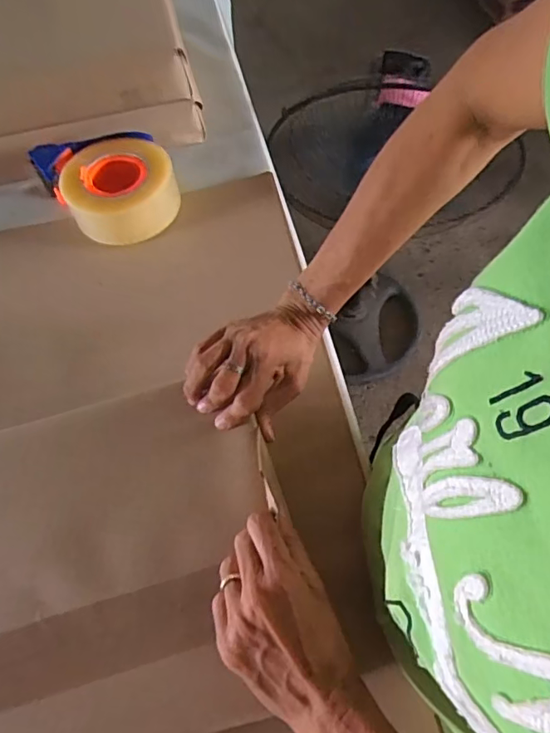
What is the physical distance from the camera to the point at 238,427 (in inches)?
16.66

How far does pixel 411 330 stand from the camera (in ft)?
5.04

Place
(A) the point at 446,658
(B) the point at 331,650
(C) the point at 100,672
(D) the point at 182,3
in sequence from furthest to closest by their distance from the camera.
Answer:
(D) the point at 182,3
(C) the point at 100,672
(B) the point at 331,650
(A) the point at 446,658

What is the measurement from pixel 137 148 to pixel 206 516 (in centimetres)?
47.0

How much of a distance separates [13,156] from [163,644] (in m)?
0.63

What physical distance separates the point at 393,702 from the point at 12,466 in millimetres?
343

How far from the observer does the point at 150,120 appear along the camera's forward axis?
68.0 centimetres

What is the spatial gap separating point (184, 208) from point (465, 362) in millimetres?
535

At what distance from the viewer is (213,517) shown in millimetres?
392

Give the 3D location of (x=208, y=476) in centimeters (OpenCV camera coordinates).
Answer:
(-5.2, 8.7, 41.0)

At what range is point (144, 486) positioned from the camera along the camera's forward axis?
1.356ft

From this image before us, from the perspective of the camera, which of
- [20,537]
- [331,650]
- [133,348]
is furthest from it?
[133,348]

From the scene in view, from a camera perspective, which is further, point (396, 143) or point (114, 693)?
point (396, 143)

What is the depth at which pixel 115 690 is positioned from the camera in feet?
1.11

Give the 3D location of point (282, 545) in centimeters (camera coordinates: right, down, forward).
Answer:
(0.5, 11.5, 33.0)

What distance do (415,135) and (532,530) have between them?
0.933 ft

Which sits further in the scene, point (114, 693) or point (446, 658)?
point (114, 693)

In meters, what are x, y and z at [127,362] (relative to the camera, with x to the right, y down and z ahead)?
(-0.155, -0.004, 0.545)

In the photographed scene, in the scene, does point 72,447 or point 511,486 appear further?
point 72,447

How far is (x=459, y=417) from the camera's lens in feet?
0.71

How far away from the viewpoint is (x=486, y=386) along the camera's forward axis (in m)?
0.20

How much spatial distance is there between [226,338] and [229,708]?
26.2 cm

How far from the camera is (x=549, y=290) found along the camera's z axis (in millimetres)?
182
